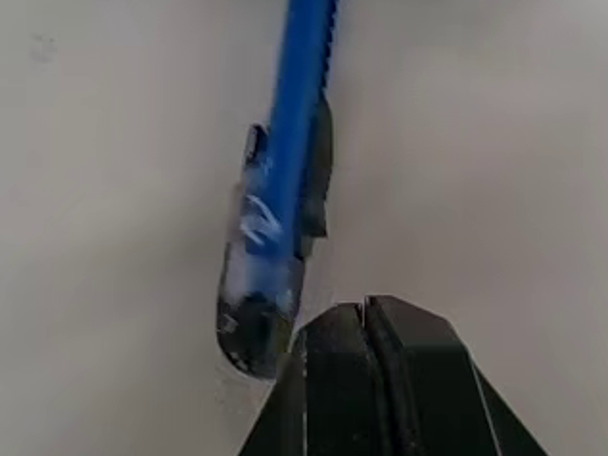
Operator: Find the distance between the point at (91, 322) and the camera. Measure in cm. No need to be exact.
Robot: 11 cm.
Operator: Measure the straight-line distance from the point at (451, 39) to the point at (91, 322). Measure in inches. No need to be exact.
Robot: 3 in.
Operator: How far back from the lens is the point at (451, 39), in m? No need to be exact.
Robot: 0.14 m.
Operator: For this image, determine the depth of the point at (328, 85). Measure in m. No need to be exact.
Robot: 0.13 m.
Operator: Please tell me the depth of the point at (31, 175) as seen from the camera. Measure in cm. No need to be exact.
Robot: 12 cm.
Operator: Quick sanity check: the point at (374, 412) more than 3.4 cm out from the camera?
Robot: Yes.
